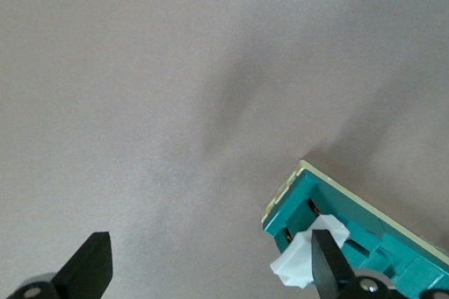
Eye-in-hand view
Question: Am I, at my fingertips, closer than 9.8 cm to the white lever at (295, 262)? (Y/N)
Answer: Y

